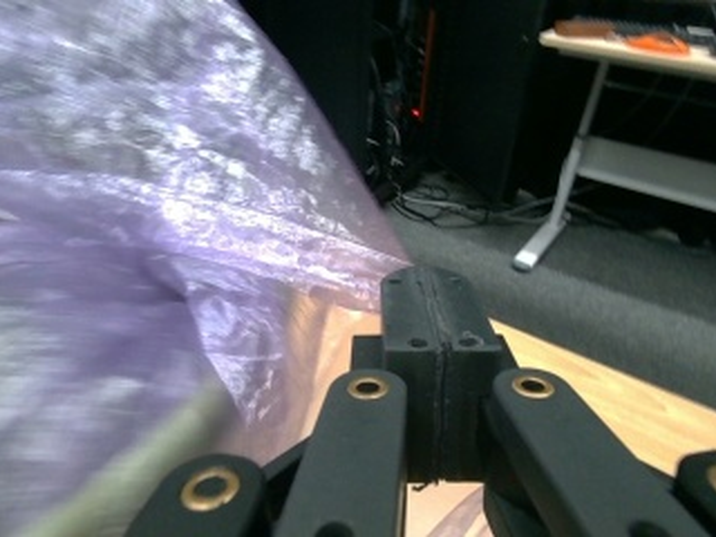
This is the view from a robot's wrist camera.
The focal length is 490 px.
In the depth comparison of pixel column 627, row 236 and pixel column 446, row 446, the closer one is pixel column 446, row 446.
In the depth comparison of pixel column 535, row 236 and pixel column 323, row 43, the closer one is pixel column 323, row 43.
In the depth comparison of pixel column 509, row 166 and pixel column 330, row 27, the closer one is pixel column 330, row 27.
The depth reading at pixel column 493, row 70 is 159 centimeters.
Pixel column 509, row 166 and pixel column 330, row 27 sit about 73 centimeters from each other.
